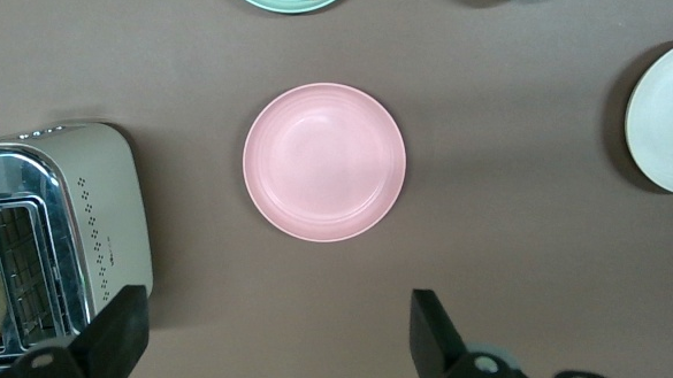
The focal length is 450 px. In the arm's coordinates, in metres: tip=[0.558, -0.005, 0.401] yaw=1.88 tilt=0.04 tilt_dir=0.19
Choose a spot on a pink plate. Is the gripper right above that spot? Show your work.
Pink plate: pixel (323, 151)
Spot straight below the gripper: (302, 153)
Error right in the picture ≈ 0.027 m
Error up in the picture ≈ 0.003 m
Picture right, in the arm's axes = (cos(yaw), sin(yaw)) = (cos(1.88), sin(1.88)) = (-0.304, 0.953)
Picture up, in the arm's axes = (-sin(yaw), cos(yaw)) = (-0.953, -0.304)
Move = error right * picture right + error up * picture up = 0.027 * (-0.304, 0.953) + 0.003 * (-0.953, -0.304) = (-0.011, 0.025) m
New position = tip + move = (0.558, -0.005) + (-0.011, 0.025) = (0.547, 0.020) m
Distance to move = sqrt((-0.011)^2 + 0.025^2) = 0.027 m
Lined up (within 0.02 m)? 0.027 >= 0.02, so no
